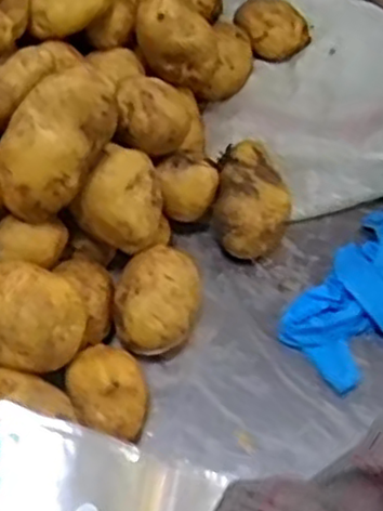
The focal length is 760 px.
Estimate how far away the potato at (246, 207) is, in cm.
65.4
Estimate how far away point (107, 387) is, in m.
0.543
